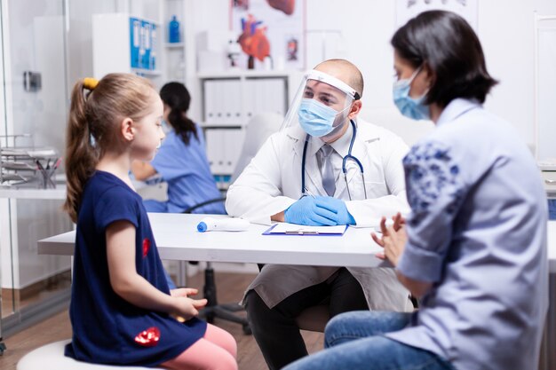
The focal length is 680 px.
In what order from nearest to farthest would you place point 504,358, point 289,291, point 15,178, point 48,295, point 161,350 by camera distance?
point 504,358 → point 161,350 → point 289,291 → point 15,178 → point 48,295

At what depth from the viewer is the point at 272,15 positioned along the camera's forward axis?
4648mm

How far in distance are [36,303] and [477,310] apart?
290 cm

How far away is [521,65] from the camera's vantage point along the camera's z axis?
4223mm

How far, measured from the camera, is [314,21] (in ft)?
15.0

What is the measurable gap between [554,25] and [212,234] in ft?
7.99

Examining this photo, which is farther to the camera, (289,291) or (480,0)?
(480,0)

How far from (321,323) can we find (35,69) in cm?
241

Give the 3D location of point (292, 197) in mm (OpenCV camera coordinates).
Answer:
(48, 41, 2229)

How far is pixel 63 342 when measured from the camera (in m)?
1.56

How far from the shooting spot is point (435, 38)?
1265mm

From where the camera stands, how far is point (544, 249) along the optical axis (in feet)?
4.05

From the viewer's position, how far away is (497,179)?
1.16 metres

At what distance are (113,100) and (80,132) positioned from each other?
101mm

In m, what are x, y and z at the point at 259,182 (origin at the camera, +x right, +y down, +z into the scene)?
(-0.06, -0.01, 2.22)

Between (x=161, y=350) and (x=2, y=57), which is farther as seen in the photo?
(x=2, y=57)

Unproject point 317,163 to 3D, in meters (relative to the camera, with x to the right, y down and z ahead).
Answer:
(0.13, -0.07, 2.21)

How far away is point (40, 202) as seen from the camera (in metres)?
3.64

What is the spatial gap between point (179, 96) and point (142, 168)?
416mm

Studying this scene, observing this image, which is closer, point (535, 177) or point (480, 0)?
point (535, 177)

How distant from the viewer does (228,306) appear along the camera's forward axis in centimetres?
354

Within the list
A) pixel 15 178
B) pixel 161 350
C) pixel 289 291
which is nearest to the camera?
pixel 161 350

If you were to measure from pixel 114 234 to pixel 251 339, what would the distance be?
1.89 metres
